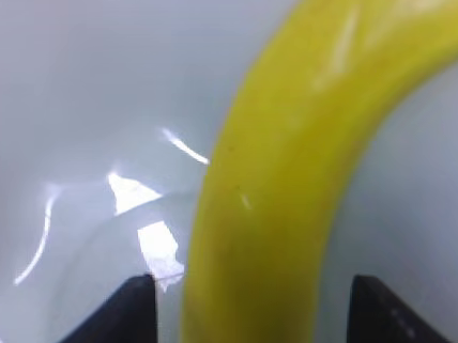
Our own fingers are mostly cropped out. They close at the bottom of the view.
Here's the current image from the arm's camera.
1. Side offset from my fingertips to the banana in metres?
0.001 m to the right
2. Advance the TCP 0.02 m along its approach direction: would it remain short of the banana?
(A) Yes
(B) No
(A) Yes
